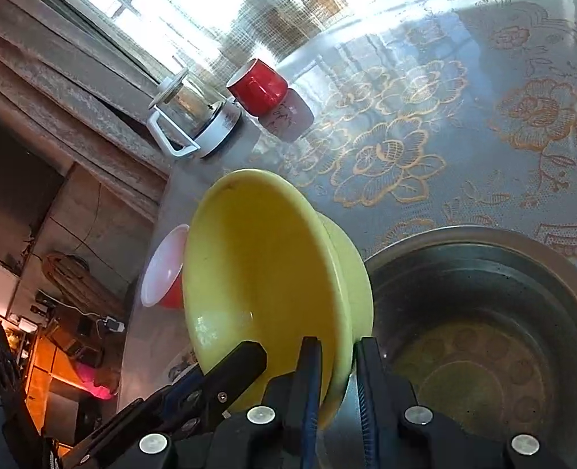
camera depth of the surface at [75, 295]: 1761 mm
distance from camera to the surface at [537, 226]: 189 mm
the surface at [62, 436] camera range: 2019 mm
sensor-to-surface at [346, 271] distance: 120 mm
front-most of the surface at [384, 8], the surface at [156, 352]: the surface at [156, 352]
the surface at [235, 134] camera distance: 673 mm
